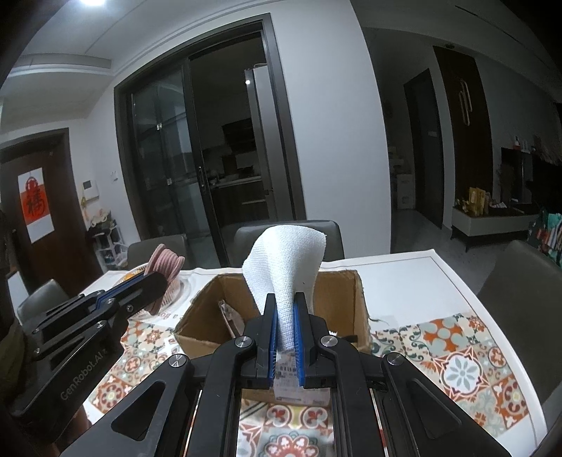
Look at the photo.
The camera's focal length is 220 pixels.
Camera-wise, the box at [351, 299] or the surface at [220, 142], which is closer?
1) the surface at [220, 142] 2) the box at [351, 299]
2
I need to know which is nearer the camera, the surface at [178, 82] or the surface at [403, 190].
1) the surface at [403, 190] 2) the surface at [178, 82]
2
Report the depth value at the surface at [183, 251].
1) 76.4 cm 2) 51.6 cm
1
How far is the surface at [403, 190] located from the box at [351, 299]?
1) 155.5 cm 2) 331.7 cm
2
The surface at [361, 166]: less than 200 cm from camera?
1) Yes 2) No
1
